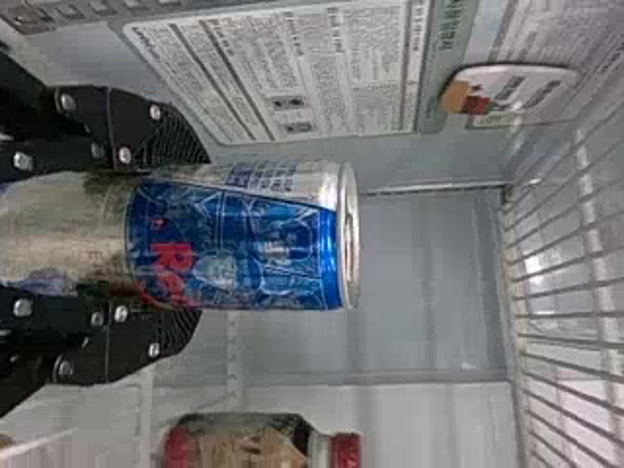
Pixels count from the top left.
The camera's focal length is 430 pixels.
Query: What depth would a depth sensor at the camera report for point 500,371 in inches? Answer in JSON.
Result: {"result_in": 15.8}
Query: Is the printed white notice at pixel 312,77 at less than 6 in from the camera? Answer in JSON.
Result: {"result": false}
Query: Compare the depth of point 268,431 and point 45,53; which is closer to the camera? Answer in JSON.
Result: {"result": "point 45,53"}
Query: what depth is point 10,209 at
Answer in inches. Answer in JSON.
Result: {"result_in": 5.9}
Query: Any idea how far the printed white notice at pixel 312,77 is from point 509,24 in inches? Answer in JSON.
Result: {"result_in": 4.0}
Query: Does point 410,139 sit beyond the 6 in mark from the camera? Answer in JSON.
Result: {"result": true}
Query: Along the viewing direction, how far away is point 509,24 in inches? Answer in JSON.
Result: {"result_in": 7.4}
